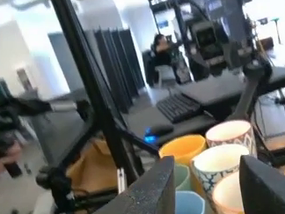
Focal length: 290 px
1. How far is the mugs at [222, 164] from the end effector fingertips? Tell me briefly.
The distance from the fingertips to the mugs at [222, 164] is 29.1 cm.
